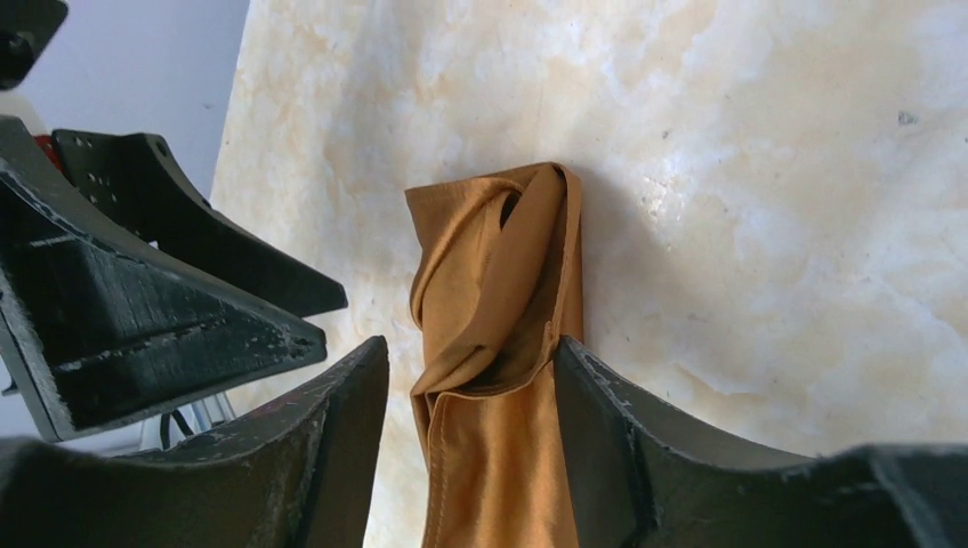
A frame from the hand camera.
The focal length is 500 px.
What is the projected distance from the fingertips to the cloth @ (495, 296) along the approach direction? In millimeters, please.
28 mm

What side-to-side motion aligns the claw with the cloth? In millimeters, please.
right 8 mm

